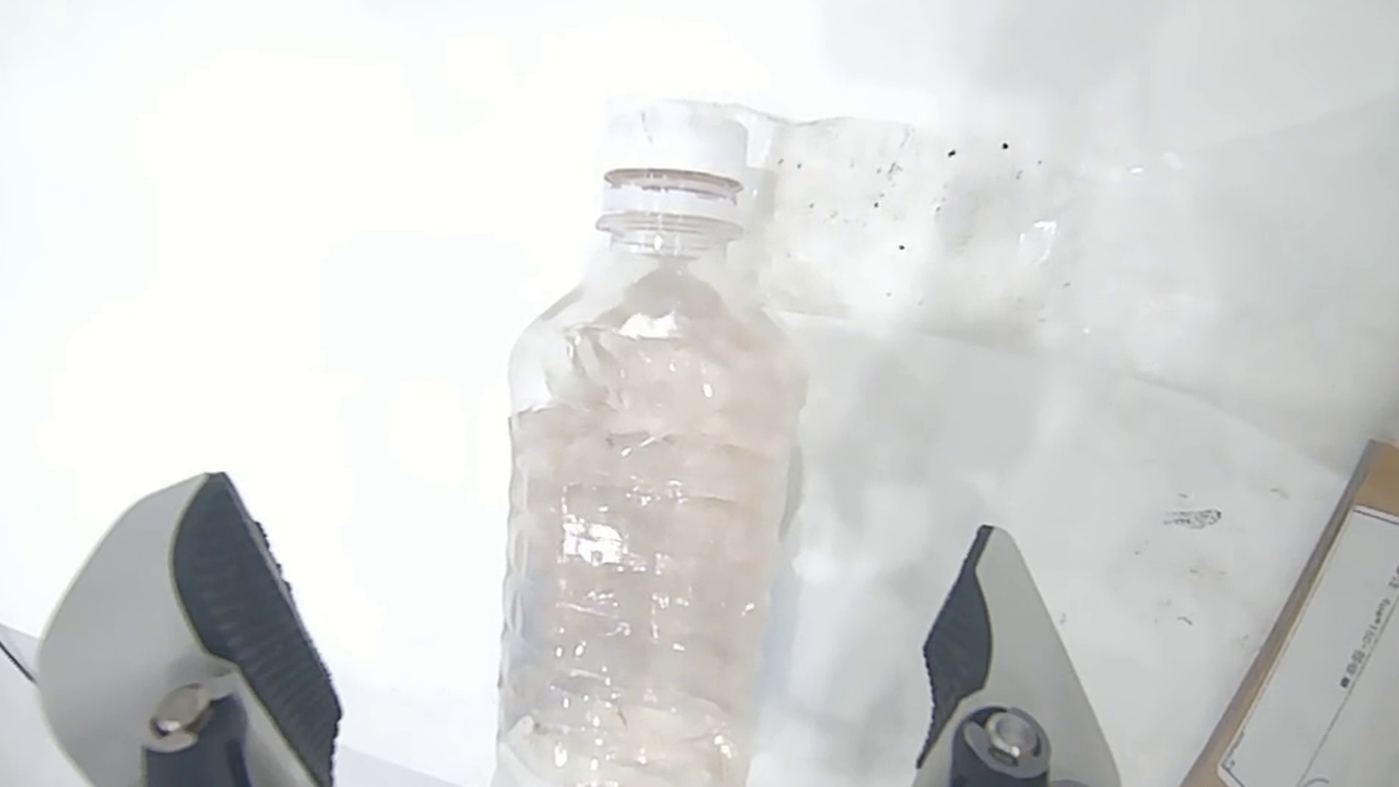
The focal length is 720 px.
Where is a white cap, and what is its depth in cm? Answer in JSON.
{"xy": [668, 134], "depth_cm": 13.7}
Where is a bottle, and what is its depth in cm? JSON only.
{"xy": [655, 386], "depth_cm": 13.6}
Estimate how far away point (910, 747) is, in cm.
20.6
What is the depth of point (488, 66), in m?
0.182
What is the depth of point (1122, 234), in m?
0.160
